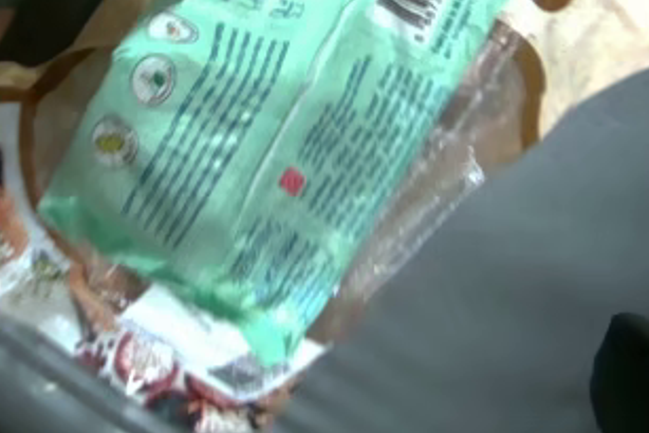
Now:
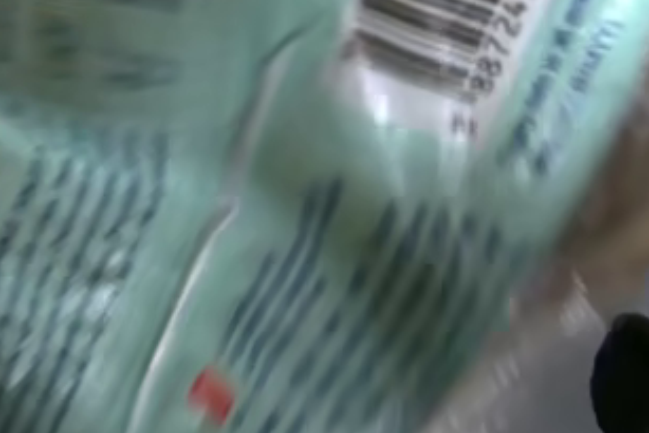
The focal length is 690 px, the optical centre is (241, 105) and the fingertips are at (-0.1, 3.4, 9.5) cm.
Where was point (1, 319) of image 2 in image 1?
[172, 152]
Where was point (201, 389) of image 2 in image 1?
[286, 178]
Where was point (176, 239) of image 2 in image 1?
[280, 102]
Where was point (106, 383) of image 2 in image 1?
[231, 184]
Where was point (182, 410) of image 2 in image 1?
[274, 191]
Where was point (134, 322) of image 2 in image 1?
[251, 148]
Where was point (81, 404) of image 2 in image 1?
[214, 197]
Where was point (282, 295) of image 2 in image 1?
[335, 121]
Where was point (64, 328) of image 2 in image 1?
[209, 155]
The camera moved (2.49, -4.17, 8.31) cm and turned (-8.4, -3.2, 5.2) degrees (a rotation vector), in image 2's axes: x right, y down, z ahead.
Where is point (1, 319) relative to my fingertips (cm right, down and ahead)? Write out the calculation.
Same point in image 1: (172, 152)
Lens distortion: small
Without the rotation = (172, 152) rotated by (8.4, 3.2, -5.2) degrees = (211, 55)
Disparity in y = 55 - 319 = -264 px
Pixels from centre = 55 - 105 = -50 px
Depth = (focal length · move down - pixels from centre · move ahead) / disparity = (690 · (-4.17) - (-50) · 8.31) / (-264) = (-2877.3 - (-415.5)) / (-264) = -2461.8 / (-264) = 9.3 cm
Right of the camera = (x - centre x) · depth / focal length = (1 - 241) · 9.3 / 690 = -3.2 cm
Down from the camera = (y - centre y) · depth / focal length = (319 - 105) · 9.3 / 690 = 2.9 cm
Offset = (right, down, depth) - fingertips = (-3.2, 2.9, 9.3) - (-0.1, 3.4, 9.5) = (-3.1, -0.5, -0.2) cm
Would closing now pinch that exact spot? maybe
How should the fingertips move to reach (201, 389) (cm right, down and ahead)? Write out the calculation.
Same point in image 1: (286, 178)
Lens distortion: small
Without the rotation = (286, 178) rotated by (8.4, 3.2, -5.2) degrees = (326, 71)
Disparity in y = 71 - 389 = -318 px
Pixels from centre = 71 - 105 = -34 px
Depth = (focal length · move down - pixels from centre · move ahead) / disparity = (690 · (-4.17) - (-34) · 8.31) / (-318) = (-2877.3 - (-282.54)) / (-318) = -2594.76 / (-318) = 8.2 cm
Right of the camera = (x - centre x) · depth / focal length = (201 - 241) · 8.2 / 690 = -0.5 cm
Down from the camera = (y - centre y) · depth / focal length = (389 - 105) · 8.2 / 690 = 3.4 cm
Offset = (right, down, depth) - fingertips = (-0.5, 3.4, 8.2) - (-0.1, 3.4, 9.5) = (-0.4, 0.0, -1.3) cm
Would closing now pinch that exact spot? yes
